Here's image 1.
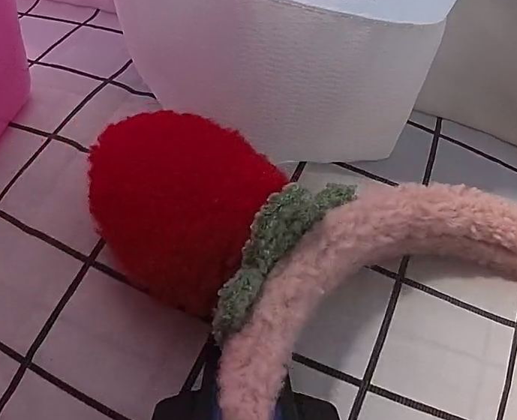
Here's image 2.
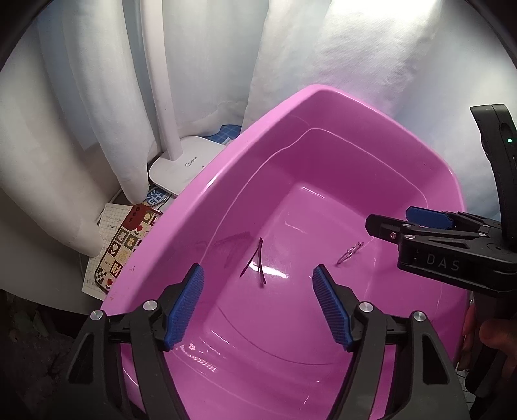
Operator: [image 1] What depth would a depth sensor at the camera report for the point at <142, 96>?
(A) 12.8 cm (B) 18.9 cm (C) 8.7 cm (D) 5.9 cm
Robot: B
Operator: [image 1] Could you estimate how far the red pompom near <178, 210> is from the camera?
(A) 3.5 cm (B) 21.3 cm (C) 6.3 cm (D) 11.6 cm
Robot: D
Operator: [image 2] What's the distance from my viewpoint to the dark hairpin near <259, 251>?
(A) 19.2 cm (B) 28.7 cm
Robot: B
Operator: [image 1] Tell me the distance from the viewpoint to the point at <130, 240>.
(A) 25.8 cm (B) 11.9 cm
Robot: B
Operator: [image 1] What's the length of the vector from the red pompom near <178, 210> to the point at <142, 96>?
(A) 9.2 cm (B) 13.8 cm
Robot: A
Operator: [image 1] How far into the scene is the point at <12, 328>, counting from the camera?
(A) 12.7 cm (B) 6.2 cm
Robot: A
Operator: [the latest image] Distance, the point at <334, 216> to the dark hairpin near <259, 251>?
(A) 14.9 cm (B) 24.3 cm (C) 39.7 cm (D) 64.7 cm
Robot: A
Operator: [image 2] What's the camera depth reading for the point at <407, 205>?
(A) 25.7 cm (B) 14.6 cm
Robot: A
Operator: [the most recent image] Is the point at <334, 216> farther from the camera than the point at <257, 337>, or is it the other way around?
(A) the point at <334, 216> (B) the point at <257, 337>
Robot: A
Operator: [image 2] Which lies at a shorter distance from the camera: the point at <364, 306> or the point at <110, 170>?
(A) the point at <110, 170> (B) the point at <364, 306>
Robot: B
